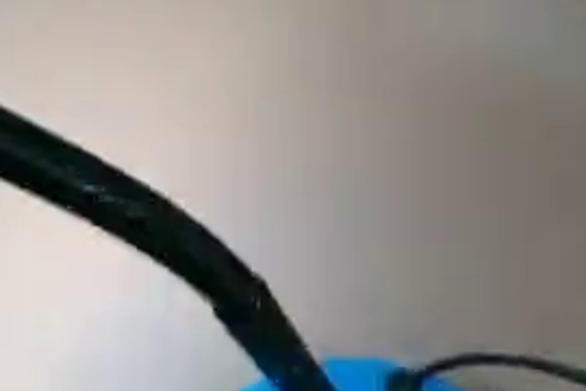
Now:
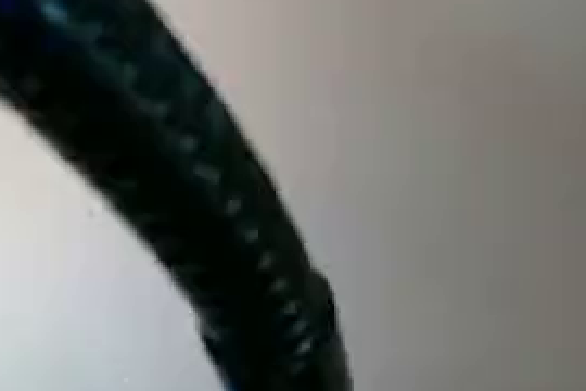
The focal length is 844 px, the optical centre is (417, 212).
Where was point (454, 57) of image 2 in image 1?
[413, 79]
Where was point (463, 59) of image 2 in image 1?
[420, 80]
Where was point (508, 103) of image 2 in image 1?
[453, 112]
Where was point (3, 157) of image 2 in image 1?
hidden
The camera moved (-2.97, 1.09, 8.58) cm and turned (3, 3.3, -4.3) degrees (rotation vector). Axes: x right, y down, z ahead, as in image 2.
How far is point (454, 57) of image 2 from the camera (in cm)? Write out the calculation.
Match in image 1: (413, 79)
Lens distortion: small
Without the rotation = (413, 79) rotated by (-3, -3.3, 4.3) degrees = (373, 122)
Disparity in x = 373 - 454 = -81 px
Pixels from centre = 373 - 417 = -44 px
Depth = (focal length * move right - pixels from centre * move ahead) / disparity = (844 * (-2.97) - (-44) * 8.58) / (-81) = (-2506.68 - (-377.52)) / (-81) = -2129.16 / (-81) = 26.3 cm
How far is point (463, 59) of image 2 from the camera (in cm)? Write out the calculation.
Match in image 1: (420, 80)
Lens distortion: small
Without the rotation = (420, 80) rotated by (-3, -3.3, 4.3) degrees = (380, 124)
Disparity in x = 380 - 463 = -83 px
Pixels from centre = 380 - 417 = -37 px
Depth = (focal length * move right - pixels from centre * move ahead) / disparity = (844 * (-2.97) - (-37) * 8.58) / (-83) = (-2506.68 - (-317.46)) / (-83) = -2189.22 / (-83) = 26.4 cm
